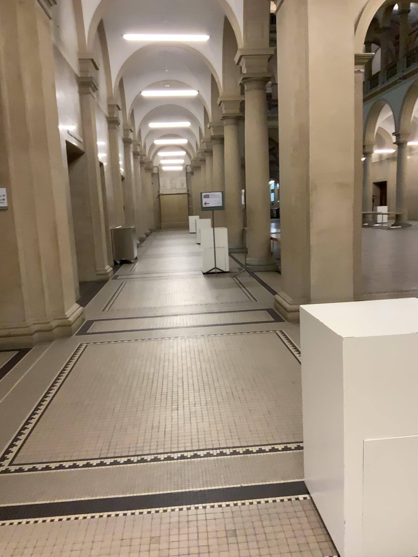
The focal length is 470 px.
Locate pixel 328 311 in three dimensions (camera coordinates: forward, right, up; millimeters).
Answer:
(2176, 556, -160)

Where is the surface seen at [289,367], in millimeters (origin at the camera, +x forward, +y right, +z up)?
(4297, 736, -839)

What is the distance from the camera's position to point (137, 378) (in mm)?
4145

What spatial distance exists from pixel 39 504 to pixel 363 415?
174 centimetres

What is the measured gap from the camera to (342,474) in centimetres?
187

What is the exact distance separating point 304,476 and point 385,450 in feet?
2.13

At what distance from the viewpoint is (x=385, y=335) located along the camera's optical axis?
1.79 metres

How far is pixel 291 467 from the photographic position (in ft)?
8.77

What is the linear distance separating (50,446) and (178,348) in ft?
6.80

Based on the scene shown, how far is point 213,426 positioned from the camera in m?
3.19

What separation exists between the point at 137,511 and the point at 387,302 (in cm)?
163

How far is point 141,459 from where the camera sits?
2.82m

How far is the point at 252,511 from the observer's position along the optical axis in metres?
2.30

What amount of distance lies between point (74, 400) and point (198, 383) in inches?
40.3

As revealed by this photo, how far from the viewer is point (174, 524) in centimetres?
223

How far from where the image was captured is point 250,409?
3.45 metres

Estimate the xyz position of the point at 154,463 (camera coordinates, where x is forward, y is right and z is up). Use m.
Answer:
(2.77, -0.33, -1.11)
